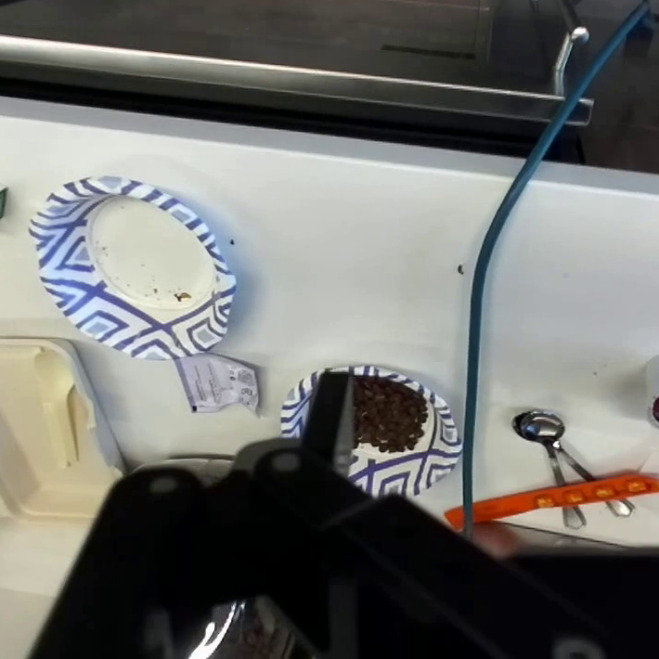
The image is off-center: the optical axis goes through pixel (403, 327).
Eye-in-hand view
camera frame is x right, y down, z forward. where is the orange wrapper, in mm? 157, 144, 592
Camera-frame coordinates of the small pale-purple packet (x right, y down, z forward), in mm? -161, 48, 589
